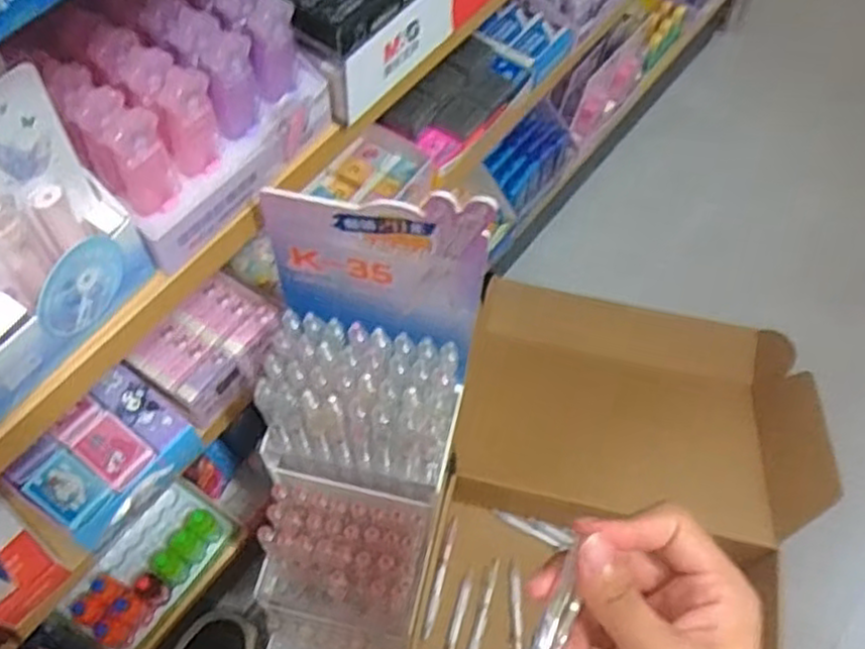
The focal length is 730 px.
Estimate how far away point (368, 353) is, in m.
0.454
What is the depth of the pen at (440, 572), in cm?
81.9
